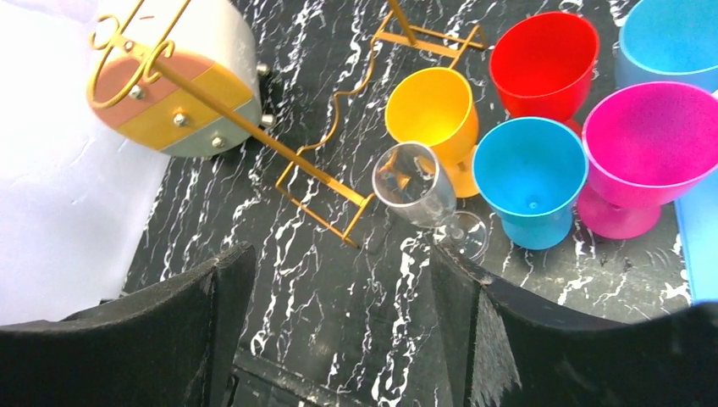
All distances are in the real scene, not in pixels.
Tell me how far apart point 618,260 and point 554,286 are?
6.8 cm

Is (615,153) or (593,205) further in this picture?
(593,205)

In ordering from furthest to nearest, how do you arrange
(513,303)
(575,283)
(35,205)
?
1. (35,205)
2. (575,283)
3. (513,303)

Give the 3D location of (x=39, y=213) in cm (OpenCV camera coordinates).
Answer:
(-55.4, 1.0, 62.8)

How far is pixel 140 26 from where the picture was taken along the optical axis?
0.481 metres

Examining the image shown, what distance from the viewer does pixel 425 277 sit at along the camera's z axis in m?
0.464

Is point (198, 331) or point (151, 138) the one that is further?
point (151, 138)

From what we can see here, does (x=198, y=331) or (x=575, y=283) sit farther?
(x=575, y=283)

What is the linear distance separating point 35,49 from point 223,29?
32.6 cm

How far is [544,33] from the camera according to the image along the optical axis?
329mm

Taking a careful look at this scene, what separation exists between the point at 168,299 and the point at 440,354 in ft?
1.311

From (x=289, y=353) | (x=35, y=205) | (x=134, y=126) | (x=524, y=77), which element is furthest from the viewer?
(x=35, y=205)

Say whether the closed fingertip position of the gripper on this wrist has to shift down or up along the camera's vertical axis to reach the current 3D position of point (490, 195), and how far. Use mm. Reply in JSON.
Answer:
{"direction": "up", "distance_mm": 28}

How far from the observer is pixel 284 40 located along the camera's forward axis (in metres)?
0.728

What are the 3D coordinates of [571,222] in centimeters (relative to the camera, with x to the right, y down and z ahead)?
(23.4, 1.7, 40.3)

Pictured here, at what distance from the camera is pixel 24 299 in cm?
62.9

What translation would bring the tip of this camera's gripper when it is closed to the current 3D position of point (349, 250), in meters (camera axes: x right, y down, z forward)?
(-0.007, 0.044, 0.374)

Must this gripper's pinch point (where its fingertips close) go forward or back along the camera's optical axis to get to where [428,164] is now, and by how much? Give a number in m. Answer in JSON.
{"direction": "forward", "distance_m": 0.152}

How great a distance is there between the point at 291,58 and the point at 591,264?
60.2 centimetres

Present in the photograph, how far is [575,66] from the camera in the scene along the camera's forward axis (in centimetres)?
33.4

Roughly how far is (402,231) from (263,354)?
27.3 centimetres

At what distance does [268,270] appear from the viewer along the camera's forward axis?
57.8 cm

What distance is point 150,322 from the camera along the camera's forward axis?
74 millimetres

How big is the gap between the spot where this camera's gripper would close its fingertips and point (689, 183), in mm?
243

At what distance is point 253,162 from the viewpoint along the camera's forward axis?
664 mm

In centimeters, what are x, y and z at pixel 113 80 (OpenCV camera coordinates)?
(-33.5, -17.1, 49.3)

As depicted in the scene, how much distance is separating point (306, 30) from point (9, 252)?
2.105ft
